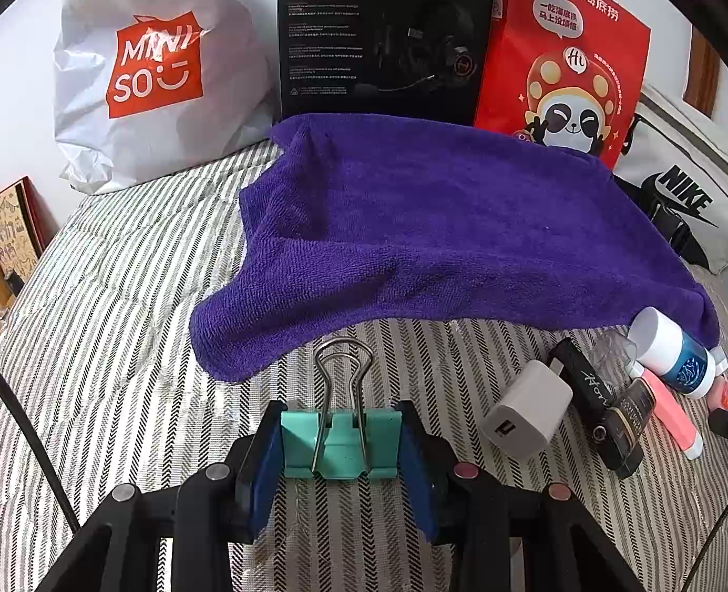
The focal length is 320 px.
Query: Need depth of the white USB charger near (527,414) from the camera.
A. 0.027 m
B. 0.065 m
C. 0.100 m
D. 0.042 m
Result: C.
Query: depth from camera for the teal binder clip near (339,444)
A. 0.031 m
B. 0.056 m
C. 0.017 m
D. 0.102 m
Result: D.
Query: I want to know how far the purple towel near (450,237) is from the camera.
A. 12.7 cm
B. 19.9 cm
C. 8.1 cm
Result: B.
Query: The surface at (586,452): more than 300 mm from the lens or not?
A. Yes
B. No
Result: B.
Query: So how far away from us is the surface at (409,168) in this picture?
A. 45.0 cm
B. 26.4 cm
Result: B.
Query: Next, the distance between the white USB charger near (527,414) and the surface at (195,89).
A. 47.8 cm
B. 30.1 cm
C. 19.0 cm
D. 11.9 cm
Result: B.
